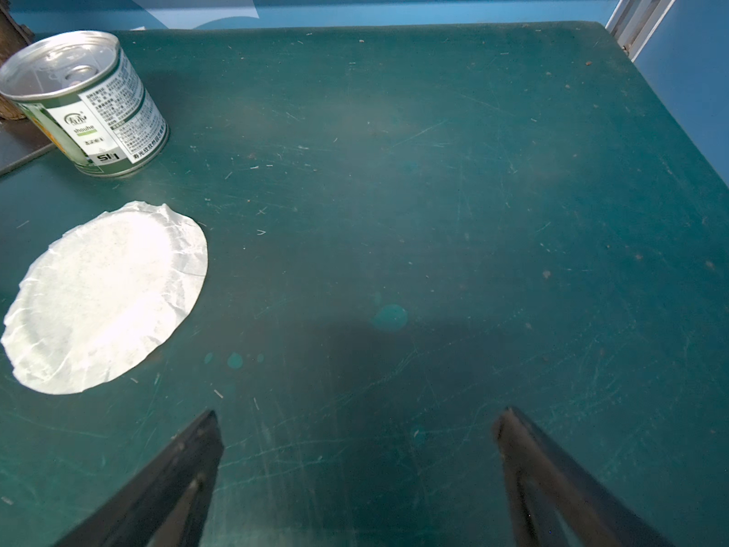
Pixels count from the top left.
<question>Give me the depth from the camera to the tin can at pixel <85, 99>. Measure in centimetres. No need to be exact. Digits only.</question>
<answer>19</answer>
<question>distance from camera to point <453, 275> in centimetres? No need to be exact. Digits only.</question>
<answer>19</answer>
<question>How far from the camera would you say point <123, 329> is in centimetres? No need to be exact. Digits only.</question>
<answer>17</answer>
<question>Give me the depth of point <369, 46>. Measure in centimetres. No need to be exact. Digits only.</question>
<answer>33</answer>
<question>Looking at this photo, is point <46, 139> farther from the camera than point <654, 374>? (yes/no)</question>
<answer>Yes.</answer>
